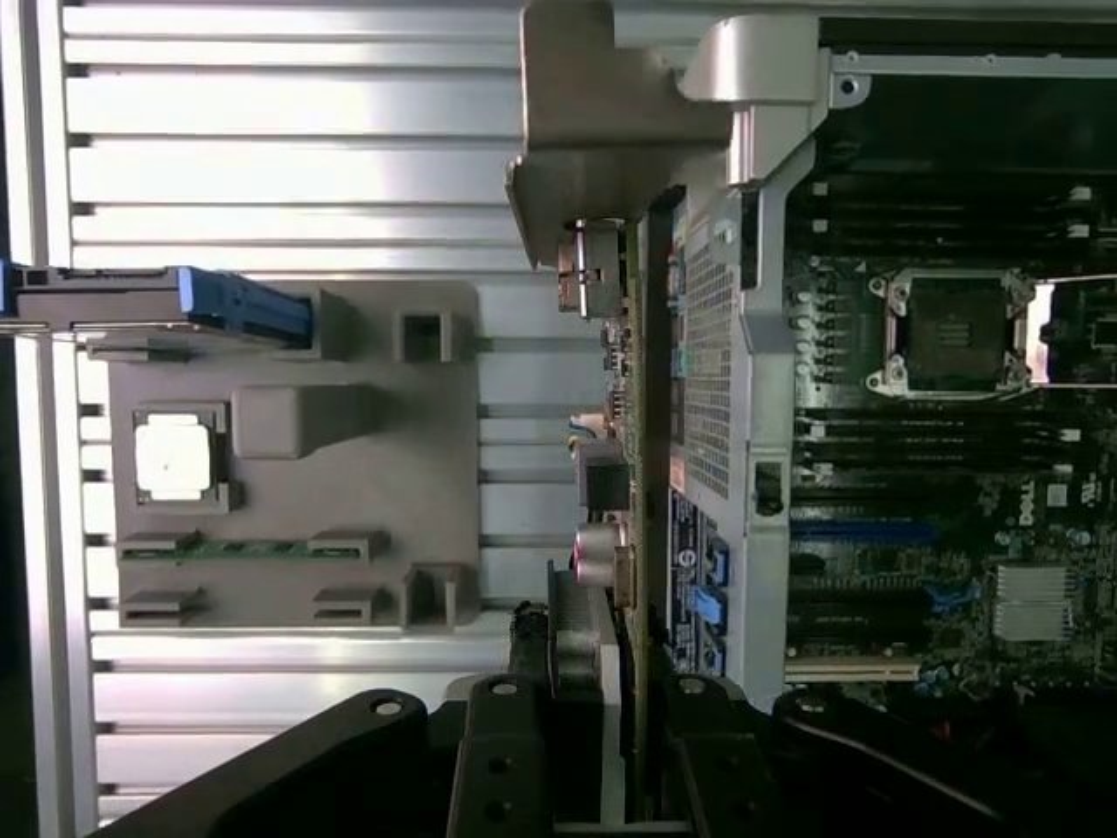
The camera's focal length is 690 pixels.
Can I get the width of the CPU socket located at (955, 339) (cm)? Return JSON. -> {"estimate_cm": 8.2}
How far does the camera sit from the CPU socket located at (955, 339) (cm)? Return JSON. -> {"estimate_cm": 39.6}
